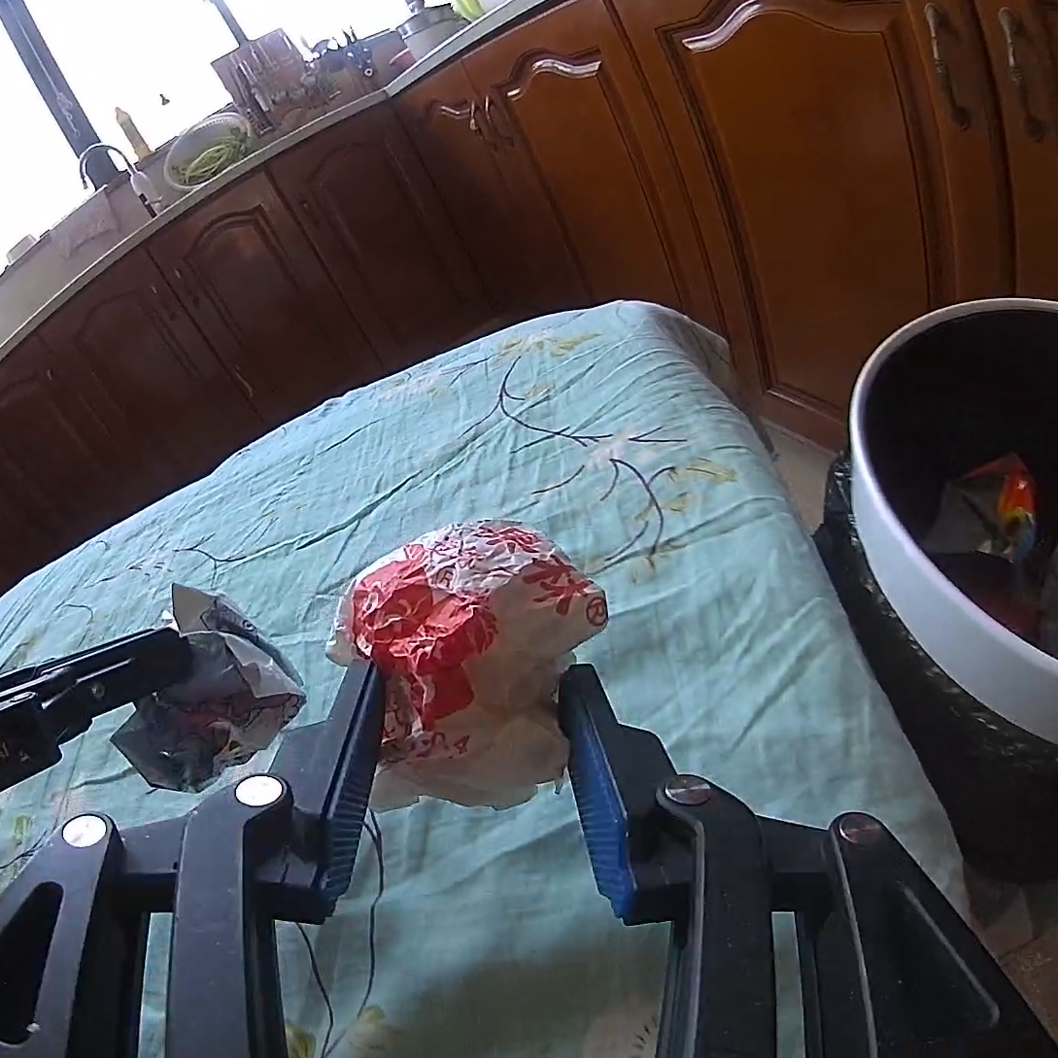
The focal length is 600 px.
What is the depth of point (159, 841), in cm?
6.8
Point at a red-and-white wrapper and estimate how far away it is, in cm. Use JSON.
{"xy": [472, 617], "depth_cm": 10.9}
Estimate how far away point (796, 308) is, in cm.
63.9
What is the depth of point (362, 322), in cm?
148.0
